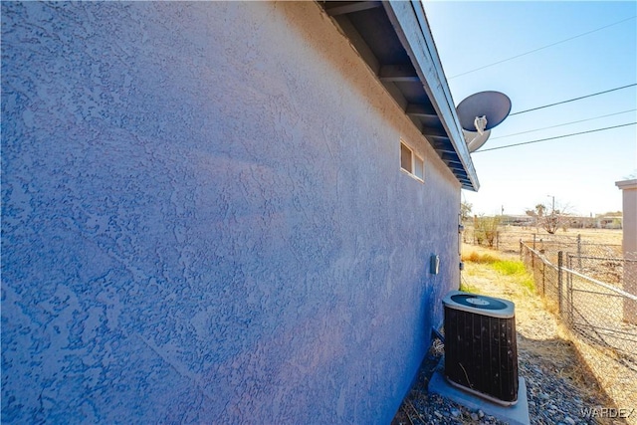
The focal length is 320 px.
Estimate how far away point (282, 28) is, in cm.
164.9
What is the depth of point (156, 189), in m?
1.30
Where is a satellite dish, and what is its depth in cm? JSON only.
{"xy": [483, 110], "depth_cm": 449.0}
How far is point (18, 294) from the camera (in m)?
1.13
